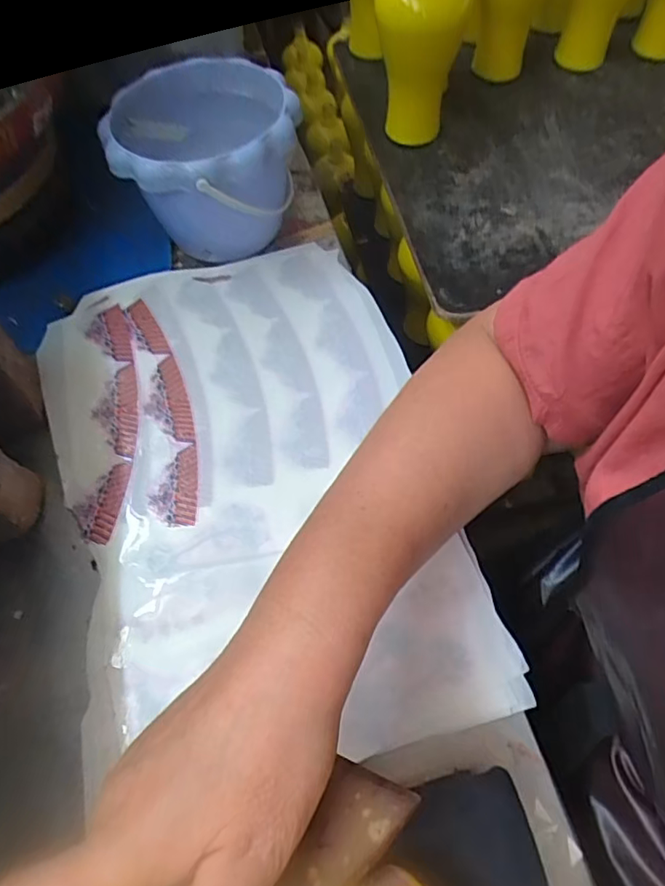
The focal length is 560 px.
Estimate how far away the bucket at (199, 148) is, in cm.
48.9
